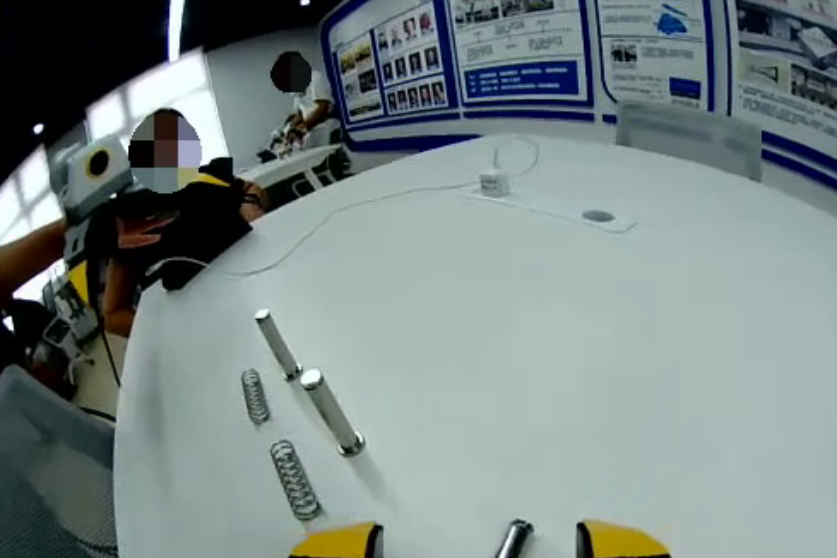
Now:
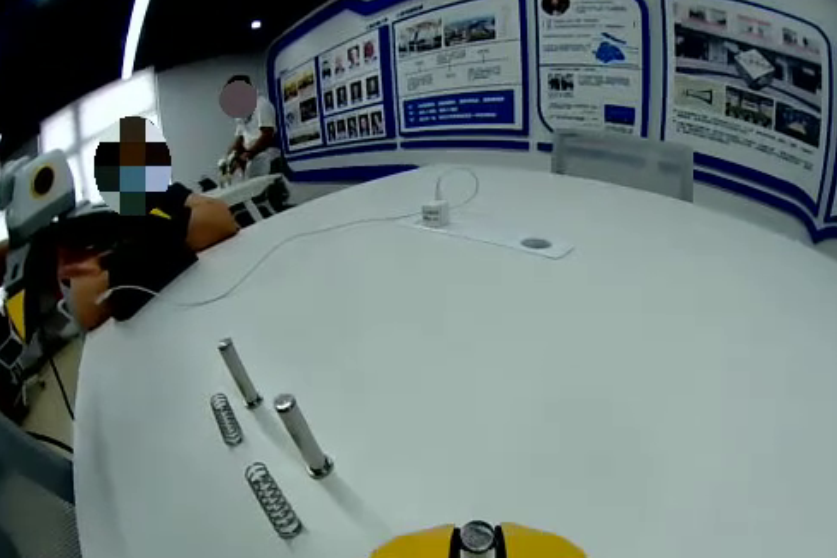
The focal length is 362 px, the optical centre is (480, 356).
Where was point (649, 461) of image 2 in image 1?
[699, 468]
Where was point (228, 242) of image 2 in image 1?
[280, 212]
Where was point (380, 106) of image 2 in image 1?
[441, 77]
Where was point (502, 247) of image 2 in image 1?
[562, 219]
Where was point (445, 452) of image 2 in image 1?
[480, 440]
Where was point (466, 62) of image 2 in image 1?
[526, 32]
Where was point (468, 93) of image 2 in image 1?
[529, 63]
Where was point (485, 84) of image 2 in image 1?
[546, 55]
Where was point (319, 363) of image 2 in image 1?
[360, 337]
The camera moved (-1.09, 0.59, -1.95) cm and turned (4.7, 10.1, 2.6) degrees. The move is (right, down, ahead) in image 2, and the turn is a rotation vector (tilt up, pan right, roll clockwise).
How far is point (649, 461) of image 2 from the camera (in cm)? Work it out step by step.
In image 1: (699, 468)
Lens distortion: too large to triangulate
Depth by eye ≈ 19.1 cm
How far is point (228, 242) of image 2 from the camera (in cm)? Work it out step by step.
In image 1: (280, 212)
Lens distortion: too large to triangulate
Depth by eye ≈ 62.1 cm
